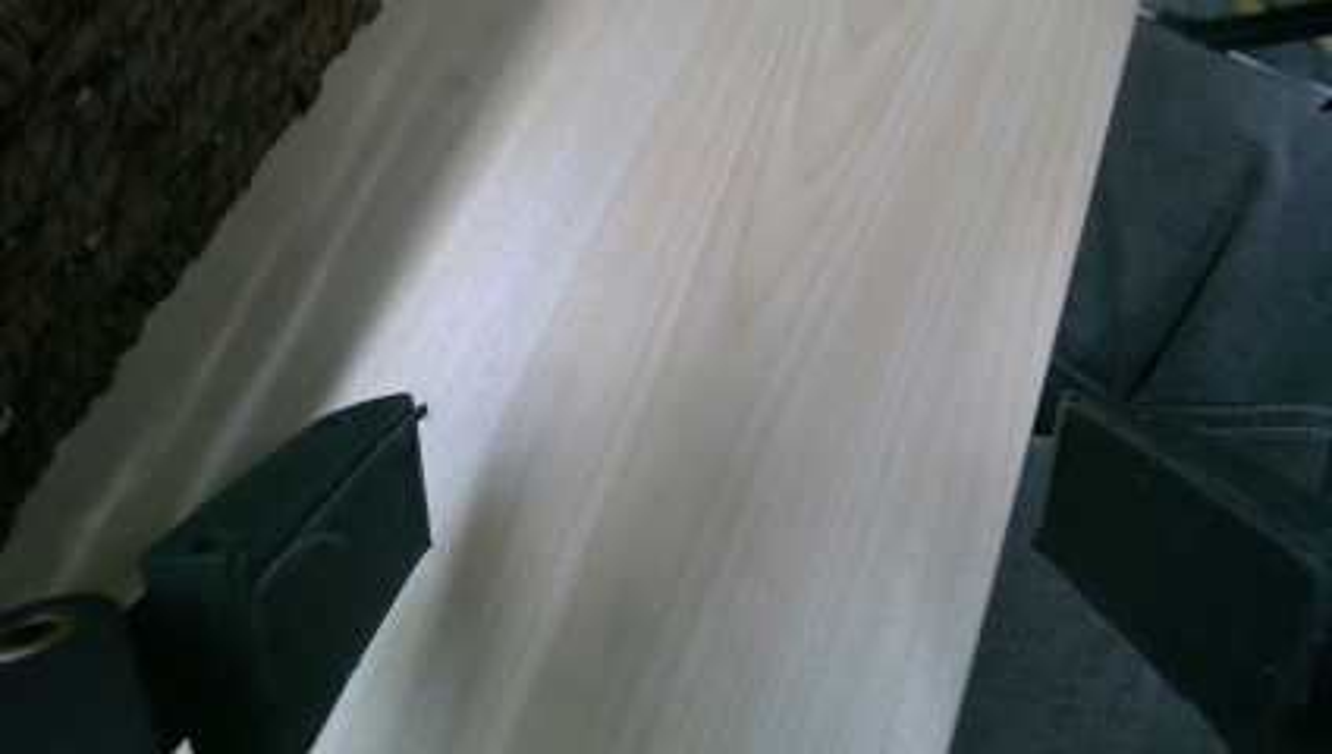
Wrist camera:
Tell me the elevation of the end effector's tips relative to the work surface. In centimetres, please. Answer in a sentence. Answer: To bring its tips level with the work surface, the hand must descend 2.8 cm.
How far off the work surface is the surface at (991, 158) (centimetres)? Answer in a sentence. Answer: Measured up from the work surface, the surface at (991, 158) is at 0.0 cm.
